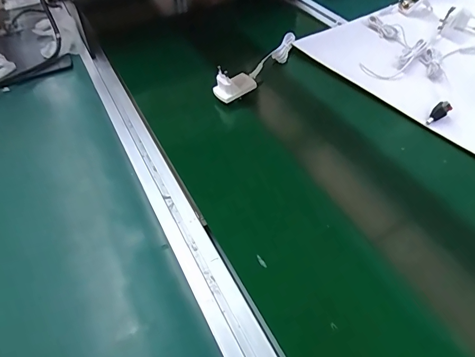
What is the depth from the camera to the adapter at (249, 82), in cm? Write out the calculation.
Edge pixels: (212, 89), (289, 51)
Physical span across the line of sight ≈ 13.9 cm
Span in the image = √((289 - 212)² + (89 - 51)²) = 86 px
Focal length ≈ 390 px
Distance = focal length · physical span / span in the image = 390 · 13.9 / 86 = 63.0 cm
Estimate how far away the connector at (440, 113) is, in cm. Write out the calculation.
Edge pixels: (449, 102), (427, 124)
Physical span across the line of sight ≈ 4.2 cm
Span in the image = √((449 - 427)² + (124 - 102)²) = 31 px
Distance = focal length · physical span / span in the image = 390 · 4.2 / 31 = 52.8 cm
